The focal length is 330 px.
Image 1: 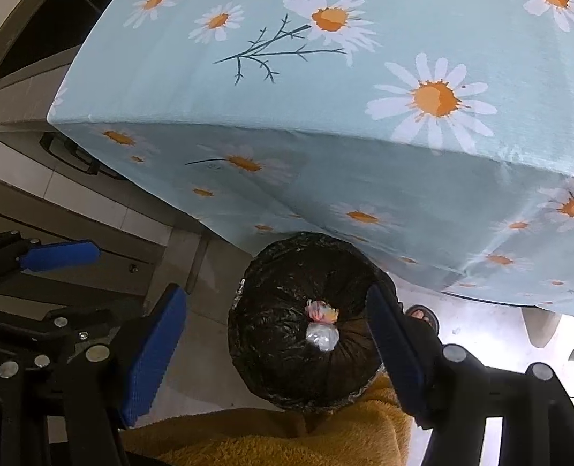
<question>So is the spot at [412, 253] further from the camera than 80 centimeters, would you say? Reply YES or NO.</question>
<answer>NO.</answer>
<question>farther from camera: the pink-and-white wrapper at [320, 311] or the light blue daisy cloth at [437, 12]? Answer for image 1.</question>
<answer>The pink-and-white wrapper.</answer>
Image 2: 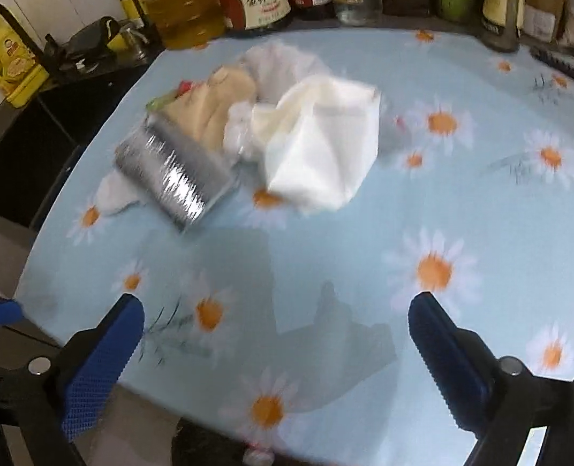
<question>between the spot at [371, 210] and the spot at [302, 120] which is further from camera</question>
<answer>The spot at [371, 210].</answer>
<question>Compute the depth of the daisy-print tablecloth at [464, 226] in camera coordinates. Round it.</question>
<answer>Approx. 20 centimeters.</answer>
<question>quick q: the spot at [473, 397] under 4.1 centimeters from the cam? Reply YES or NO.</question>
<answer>NO.</answer>
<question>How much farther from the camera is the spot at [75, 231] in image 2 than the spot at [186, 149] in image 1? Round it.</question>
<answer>7 centimeters.</answer>
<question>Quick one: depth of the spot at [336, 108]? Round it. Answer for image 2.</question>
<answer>Approx. 18 centimeters.</answer>
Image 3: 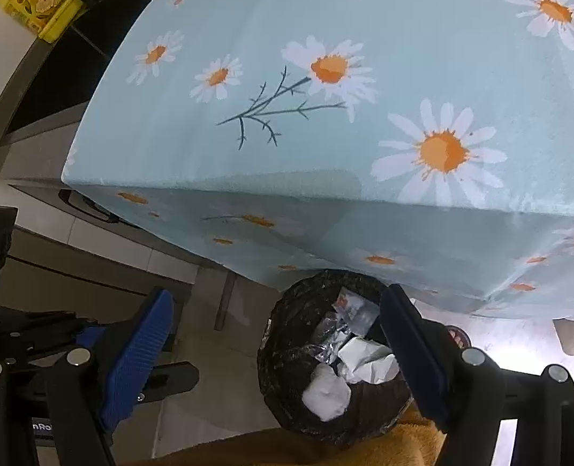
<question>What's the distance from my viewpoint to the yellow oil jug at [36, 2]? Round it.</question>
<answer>Approx. 41 centimeters.</answer>
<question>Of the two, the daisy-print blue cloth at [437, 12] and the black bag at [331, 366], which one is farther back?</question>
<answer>The black bag.</answer>
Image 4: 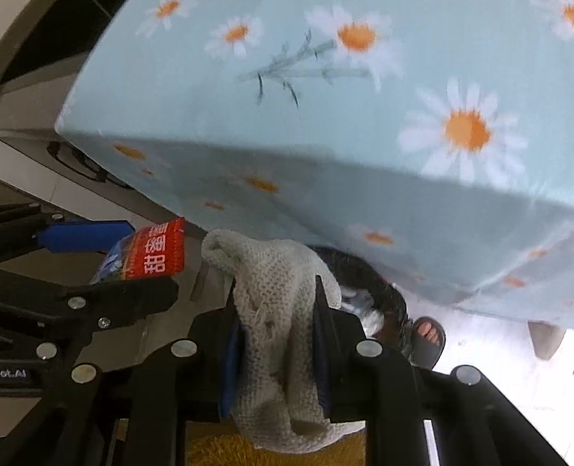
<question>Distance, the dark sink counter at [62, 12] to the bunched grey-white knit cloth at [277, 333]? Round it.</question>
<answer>Approx. 75 centimeters.</answer>
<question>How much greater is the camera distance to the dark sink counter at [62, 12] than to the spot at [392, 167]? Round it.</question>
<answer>Approx. 32 centimeters.</answer>
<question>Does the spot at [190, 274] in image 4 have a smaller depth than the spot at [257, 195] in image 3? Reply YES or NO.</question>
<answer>NO.</answer>
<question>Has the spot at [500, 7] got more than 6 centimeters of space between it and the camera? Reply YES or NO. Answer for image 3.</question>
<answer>YES.</answer>
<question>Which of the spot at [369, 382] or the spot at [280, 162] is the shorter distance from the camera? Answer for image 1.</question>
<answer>The spot at [280, 162].</answer>
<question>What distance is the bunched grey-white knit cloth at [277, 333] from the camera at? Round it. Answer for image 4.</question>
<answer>Approx. 9 centimeters.</answer>
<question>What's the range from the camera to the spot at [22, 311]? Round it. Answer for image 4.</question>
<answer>Approx. 9 centimeters.</answer>
